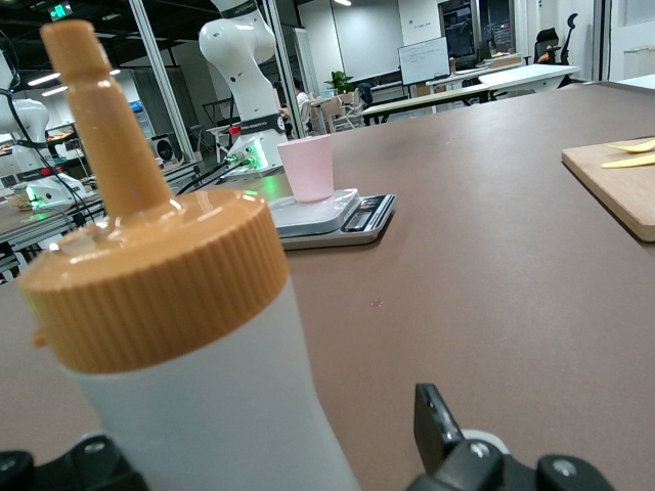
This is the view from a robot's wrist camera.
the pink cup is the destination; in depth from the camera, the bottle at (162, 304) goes farther
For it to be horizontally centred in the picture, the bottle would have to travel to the right.
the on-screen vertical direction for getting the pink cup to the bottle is down
